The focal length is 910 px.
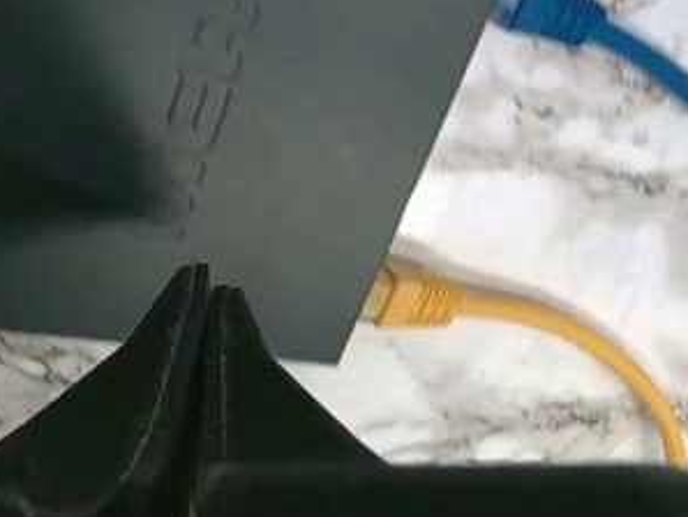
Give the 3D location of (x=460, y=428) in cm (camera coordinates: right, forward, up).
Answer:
(3.2, 26.5, -4.8)

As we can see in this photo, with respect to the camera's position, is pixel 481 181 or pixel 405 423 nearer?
pixel 481 181

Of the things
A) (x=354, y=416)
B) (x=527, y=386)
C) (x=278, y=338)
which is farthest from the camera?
(x=527, y=386)

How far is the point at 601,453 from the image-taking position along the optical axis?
0.297 m

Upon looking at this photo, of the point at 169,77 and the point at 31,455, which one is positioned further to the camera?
the point at 169,77

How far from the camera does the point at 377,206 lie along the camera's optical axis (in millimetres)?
182

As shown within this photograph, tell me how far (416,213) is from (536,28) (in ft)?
0.167

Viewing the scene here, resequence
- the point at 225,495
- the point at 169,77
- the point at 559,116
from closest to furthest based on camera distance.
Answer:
the point at 225,495 < the point at 169,77 < the point at 559,116

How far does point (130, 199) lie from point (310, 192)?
0.035 m

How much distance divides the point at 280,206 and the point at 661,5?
108 mm

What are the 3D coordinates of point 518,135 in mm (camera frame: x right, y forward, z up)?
(41, 219, 30)

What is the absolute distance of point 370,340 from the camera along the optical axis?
0.768 ft

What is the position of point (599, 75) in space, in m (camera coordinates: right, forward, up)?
(0.060, 0.218, 0.044)

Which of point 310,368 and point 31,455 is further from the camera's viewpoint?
point 310,368

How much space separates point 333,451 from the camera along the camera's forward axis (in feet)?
0.269

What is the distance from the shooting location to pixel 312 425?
0.088 m

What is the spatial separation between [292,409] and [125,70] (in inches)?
3.15

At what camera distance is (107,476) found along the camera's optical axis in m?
0.073

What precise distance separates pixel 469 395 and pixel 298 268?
95mm

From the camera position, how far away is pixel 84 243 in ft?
0.532

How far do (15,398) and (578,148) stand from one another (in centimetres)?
14.7

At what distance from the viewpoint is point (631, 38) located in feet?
0.699

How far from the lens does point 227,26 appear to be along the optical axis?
15.1 centimetres
